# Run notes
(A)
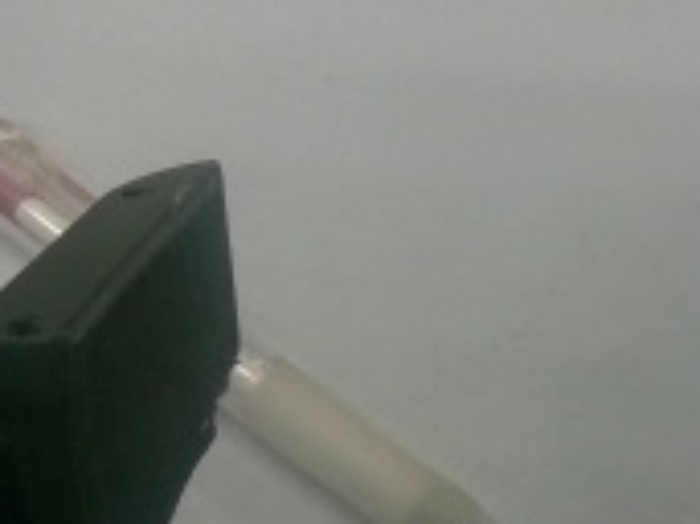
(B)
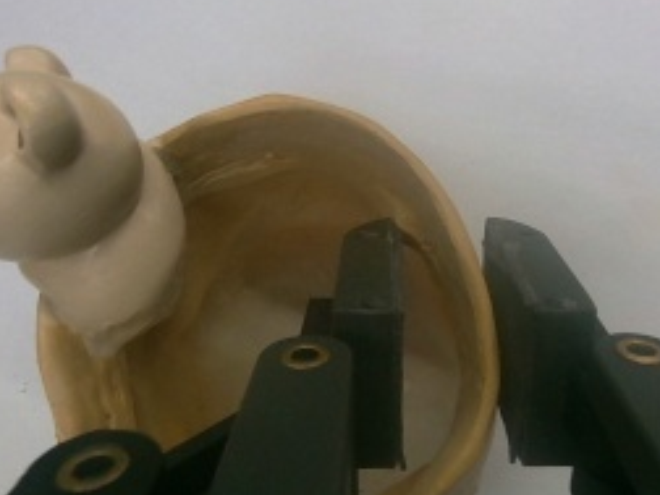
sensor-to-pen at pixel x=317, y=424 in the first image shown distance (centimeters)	14.6
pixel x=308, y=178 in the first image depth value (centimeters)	17.1
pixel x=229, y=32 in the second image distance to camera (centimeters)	22.4
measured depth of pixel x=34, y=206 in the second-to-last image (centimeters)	17.5
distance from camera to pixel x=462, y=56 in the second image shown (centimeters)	19.9
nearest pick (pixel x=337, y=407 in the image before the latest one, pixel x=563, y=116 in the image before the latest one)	pixel x=337, y=407 in the image before the latest one
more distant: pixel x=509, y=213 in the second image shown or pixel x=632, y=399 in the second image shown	pixel x=509, y=213 in the second image shown
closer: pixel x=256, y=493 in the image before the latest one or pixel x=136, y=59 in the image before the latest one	pixel x=256, y=493 in the image before the latest one
